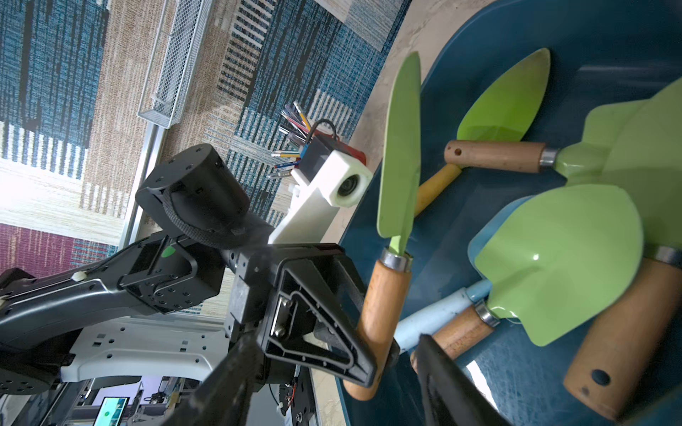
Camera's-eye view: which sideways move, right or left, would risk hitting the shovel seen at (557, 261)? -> right
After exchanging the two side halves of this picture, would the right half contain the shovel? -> no
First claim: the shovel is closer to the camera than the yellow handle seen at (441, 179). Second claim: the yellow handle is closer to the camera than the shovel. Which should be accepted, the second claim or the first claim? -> the first claim
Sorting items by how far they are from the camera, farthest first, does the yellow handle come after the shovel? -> no
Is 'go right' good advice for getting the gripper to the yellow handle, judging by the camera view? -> yes
